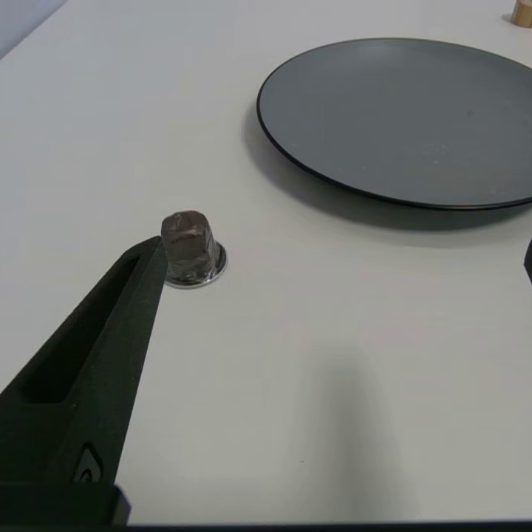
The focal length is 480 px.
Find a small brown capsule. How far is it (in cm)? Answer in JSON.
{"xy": [190, 247], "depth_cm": 22.4}
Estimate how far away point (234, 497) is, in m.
0.168
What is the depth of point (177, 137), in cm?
33.3
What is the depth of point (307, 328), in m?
0.221
